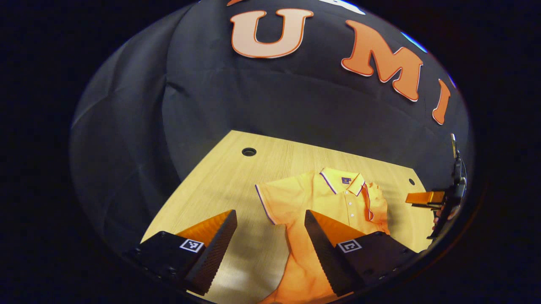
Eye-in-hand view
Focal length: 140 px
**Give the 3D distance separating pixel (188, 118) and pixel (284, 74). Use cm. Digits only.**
45.3

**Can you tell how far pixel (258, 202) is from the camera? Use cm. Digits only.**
33.2

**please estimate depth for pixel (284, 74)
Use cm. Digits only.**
40.7

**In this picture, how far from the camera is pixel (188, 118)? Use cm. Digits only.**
50.9

